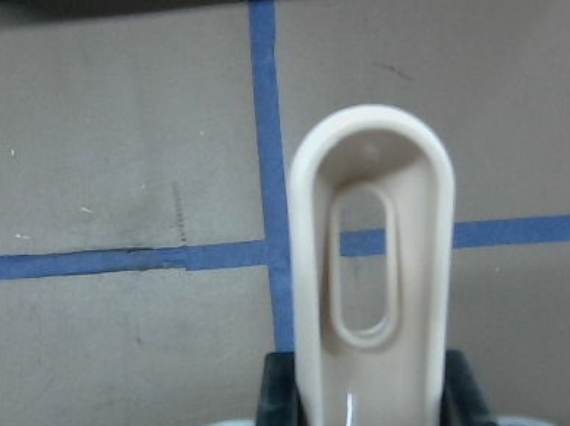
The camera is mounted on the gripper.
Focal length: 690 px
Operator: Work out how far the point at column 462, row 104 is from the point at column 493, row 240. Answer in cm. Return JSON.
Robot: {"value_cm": 5.6}
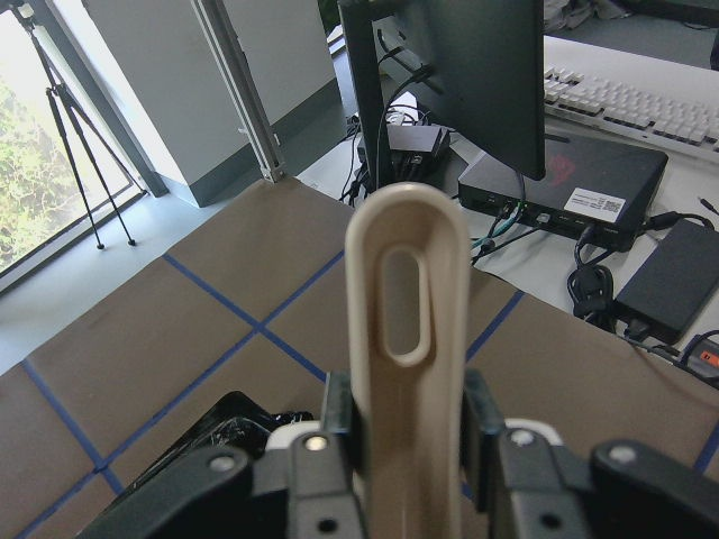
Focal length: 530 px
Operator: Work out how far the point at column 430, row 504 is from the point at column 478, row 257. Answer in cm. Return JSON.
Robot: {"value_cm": 60.4}
